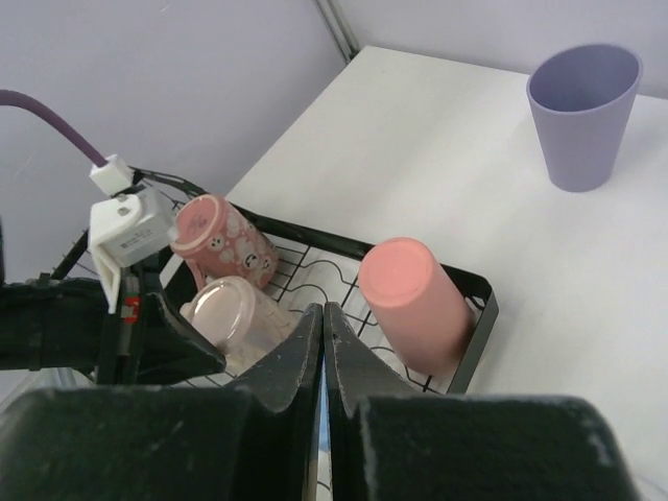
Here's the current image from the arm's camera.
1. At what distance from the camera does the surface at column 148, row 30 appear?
0.601 metres
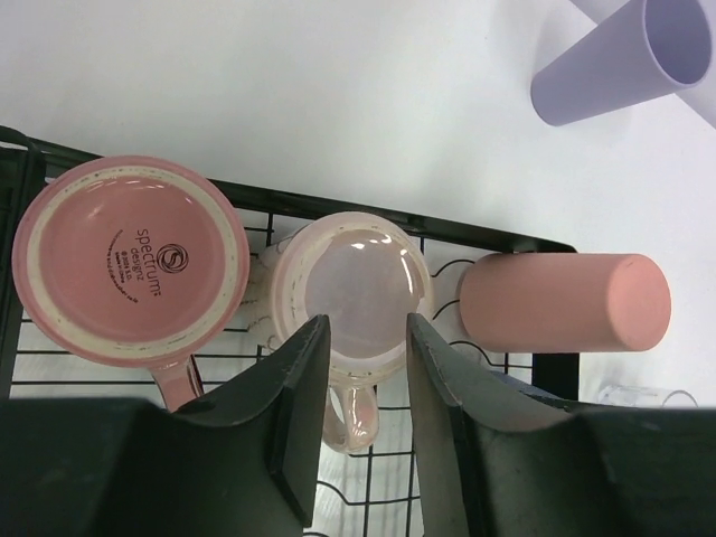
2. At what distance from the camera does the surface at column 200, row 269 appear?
0.181 metres
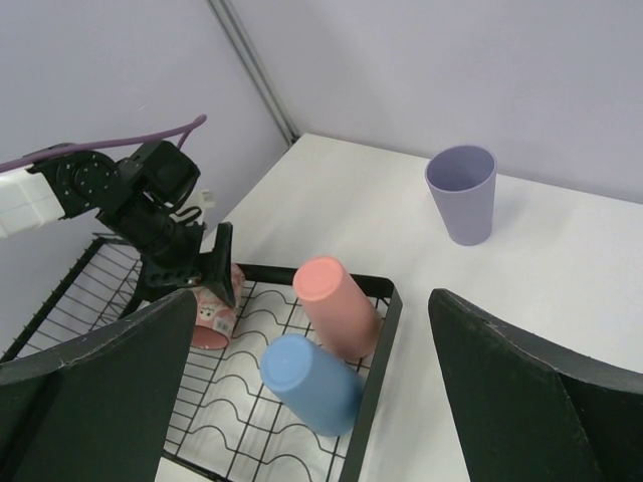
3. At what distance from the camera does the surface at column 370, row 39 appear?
0.598 metres
